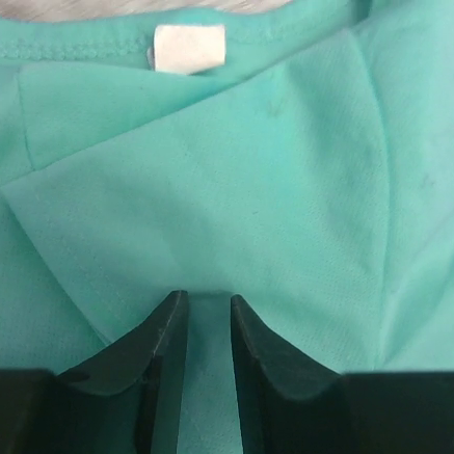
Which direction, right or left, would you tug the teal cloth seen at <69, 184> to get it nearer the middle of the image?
Right

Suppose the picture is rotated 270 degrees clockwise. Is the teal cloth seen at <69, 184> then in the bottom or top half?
Bottom

